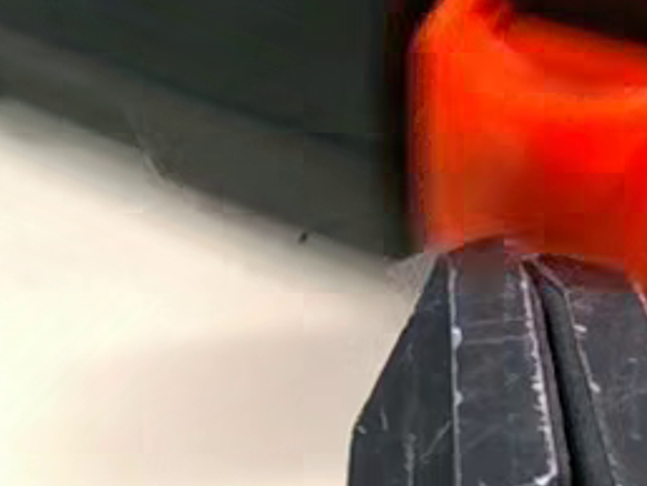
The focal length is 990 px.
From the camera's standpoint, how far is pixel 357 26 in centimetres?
9.8

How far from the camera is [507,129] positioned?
0.083 meters

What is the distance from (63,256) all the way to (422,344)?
3.17 inches

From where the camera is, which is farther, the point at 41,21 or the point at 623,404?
the point at 41,21

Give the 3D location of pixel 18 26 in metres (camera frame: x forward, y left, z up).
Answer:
(0.131, 0.038, 0.027)

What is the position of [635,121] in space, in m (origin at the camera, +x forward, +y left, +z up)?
(0.076, -0.025, 0.010)

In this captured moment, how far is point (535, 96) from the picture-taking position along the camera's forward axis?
0.264 feet

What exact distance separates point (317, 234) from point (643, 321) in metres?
0.067

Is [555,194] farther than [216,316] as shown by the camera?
No

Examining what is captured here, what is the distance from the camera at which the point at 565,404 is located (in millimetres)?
69

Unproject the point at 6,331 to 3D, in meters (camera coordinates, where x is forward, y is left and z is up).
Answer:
(0.139, 0.042, -0.012)

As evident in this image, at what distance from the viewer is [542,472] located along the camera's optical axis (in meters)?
0.061

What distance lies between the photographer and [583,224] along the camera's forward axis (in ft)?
0.288

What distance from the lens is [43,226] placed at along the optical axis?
150 mm

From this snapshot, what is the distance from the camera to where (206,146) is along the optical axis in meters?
0.133

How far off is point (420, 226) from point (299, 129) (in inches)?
0.80

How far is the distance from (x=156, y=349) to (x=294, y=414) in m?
0.021

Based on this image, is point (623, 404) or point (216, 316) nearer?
point (623, 404)

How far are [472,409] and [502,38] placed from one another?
41mm

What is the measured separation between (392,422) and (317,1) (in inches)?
1.83

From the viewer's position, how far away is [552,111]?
79 mm
